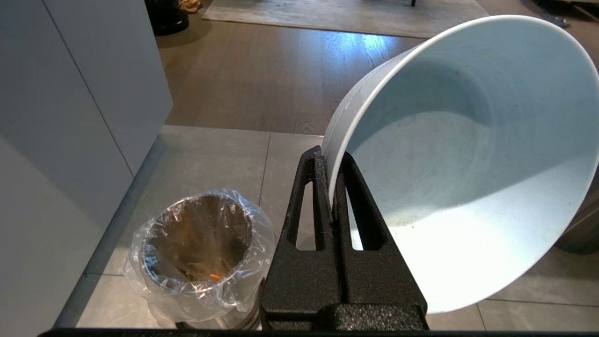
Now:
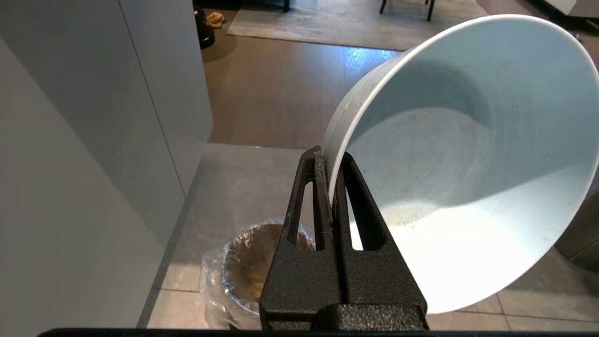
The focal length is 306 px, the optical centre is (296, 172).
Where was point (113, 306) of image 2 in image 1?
[18, 287]
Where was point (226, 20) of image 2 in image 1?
[202, 5]
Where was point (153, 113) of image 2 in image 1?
[76, 75]
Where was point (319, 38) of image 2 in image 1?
[298, 22]
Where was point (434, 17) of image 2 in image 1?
[419, 2]
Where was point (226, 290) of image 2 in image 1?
[146, 266]
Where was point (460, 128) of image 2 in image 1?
moved
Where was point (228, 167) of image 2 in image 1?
[189, 149]
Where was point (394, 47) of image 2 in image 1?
[375, 31]
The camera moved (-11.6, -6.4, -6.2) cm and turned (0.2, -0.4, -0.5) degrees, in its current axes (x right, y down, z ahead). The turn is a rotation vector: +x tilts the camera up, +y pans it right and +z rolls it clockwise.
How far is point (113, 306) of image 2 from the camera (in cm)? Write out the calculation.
In image 1: (18, 287)
Lens distortion: small
Corrected for the turn = (18, 287) rotated by (-0.2, 0.4, 0.5) degrees = (21, 285)
Parallax in x = 21 - 113 = -92 px
Pixels from centre = 21 - 296 = -275 px
Depth = (focal length * move right - pixels from centre * move ahead) / parallax = (306 * (-11.6) - (-275) * (-6.2)) / (-92) = (-3549.6 - 1705) / (-92) = -5254.6 / (-92) = 57.1 cm
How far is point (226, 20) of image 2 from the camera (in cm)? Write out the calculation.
In image 1: (202, 5)
Lens distortion: small
Corrected for the turn = (202, 5) rotated by (-0.2, 0.4, 0.5) degrees = (206, 6)
Parallax in x = 206 - 226 = -20 px
Pixels from centre = 206 - 296 = -90 px
Depth = (focal length * move right - pixels from centre * move ahead) / parallax = (306 * (-11.6) - (-90) * (-6.2)) / (-20) = (-3549.6 - 558) / (-20) = -4107.6 / (-20) = 205.4 cm
